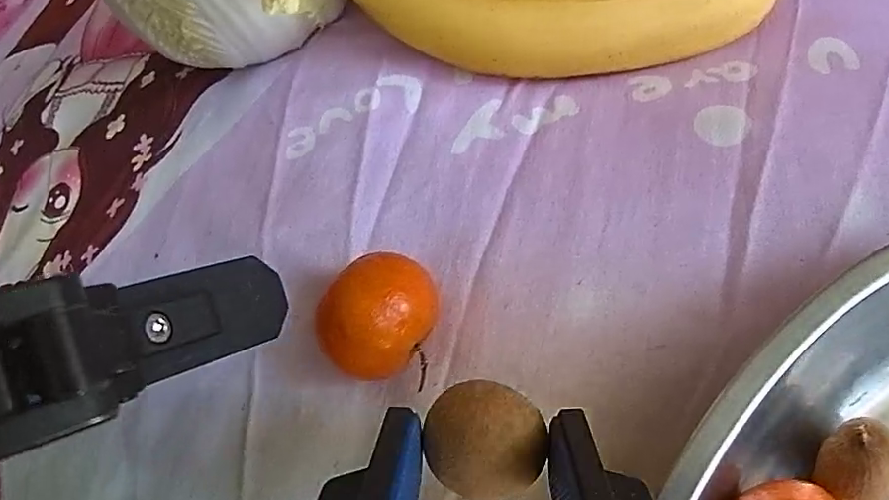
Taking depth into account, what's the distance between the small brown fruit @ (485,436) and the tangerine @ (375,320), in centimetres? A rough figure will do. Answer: 5
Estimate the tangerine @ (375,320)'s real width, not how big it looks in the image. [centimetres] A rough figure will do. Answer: 3
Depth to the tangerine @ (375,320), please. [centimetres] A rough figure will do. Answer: 16
